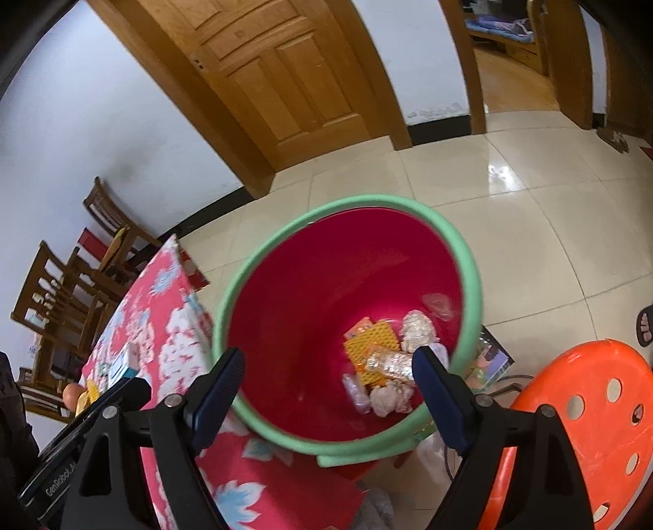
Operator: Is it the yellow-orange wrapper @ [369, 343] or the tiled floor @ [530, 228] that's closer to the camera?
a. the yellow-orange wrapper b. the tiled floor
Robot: a. the yellow-orange wrapper
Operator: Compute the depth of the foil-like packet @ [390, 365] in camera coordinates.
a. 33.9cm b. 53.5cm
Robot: a. 33.9cm
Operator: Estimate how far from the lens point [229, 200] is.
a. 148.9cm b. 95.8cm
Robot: a. 148.9cm
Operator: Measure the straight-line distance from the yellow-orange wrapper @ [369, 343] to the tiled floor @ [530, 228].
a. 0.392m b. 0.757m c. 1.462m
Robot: b. 0.757m
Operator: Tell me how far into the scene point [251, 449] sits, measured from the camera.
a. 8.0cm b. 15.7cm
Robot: b. 15.7cm
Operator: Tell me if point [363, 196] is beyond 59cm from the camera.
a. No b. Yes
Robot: a. No
